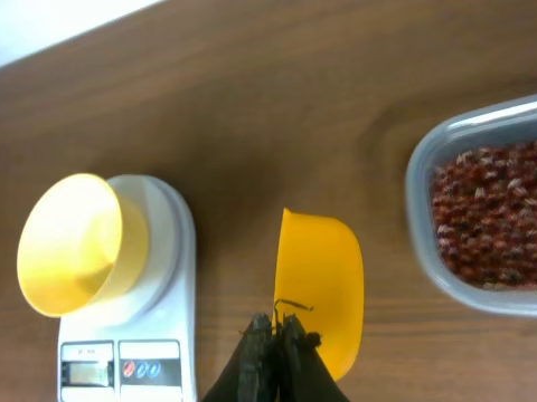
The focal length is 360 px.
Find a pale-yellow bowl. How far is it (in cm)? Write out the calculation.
Position in the image: (83, 251)
Endpoints: (17, 263), (144, 218)
Size in the image = √((144 − 17)² + (263 − 218)²) = 135 px
Physical size ≈ 11.9 cm
Distance from the camera = focal length × physical size ÷ size in the image = 360 × 11.9 ÷ 135 = 31.7 cm
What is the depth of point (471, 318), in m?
0.253
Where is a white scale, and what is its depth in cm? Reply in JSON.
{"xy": [124, 345], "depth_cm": 32.8}
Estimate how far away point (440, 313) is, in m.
0.261
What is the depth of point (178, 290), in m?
0.321
